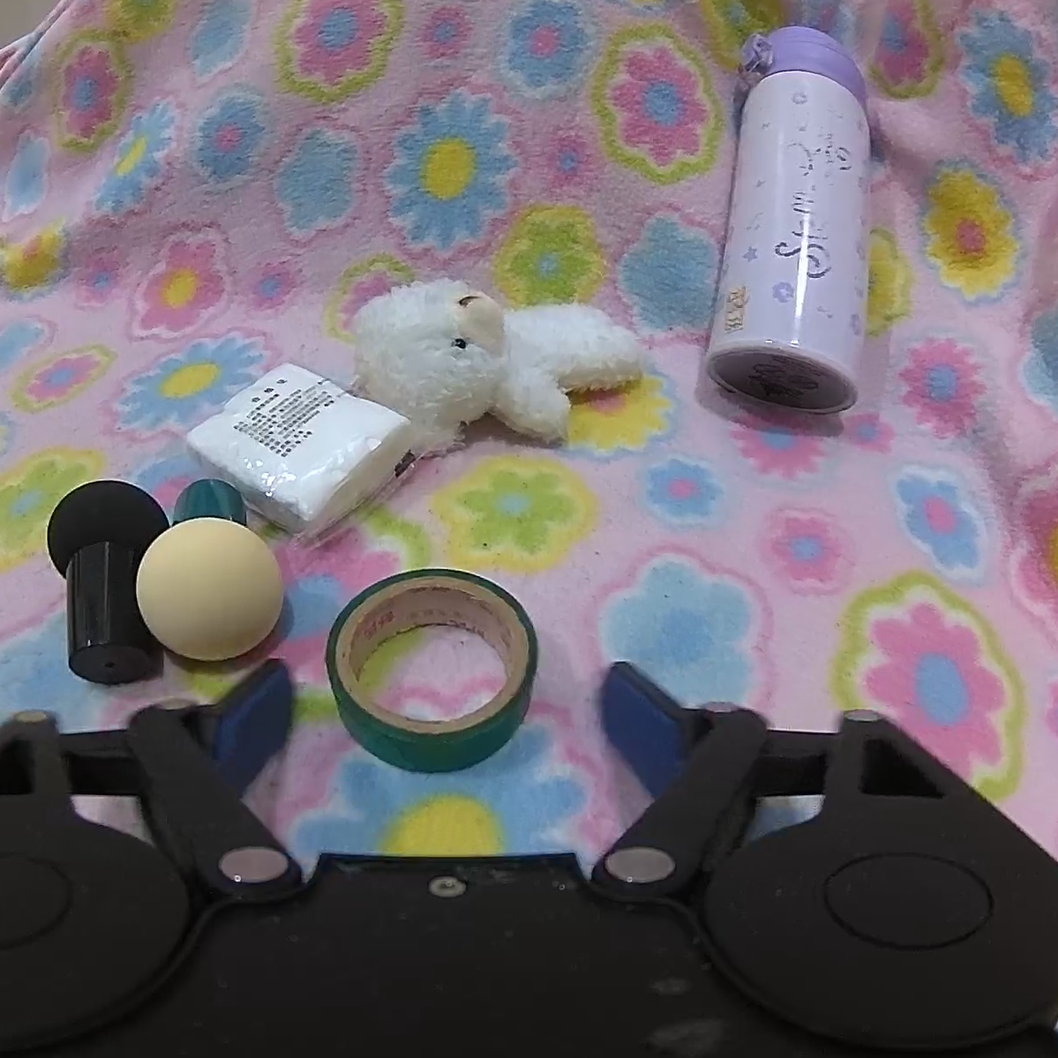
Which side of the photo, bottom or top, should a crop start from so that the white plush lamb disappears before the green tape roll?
top
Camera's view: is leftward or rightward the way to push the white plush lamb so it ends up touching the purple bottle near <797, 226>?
rightward
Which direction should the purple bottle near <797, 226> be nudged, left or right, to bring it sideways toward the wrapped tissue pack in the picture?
left
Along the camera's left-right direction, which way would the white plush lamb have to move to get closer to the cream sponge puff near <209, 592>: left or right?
left
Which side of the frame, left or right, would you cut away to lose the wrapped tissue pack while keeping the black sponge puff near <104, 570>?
right
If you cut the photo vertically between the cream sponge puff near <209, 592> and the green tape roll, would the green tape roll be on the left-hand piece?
no
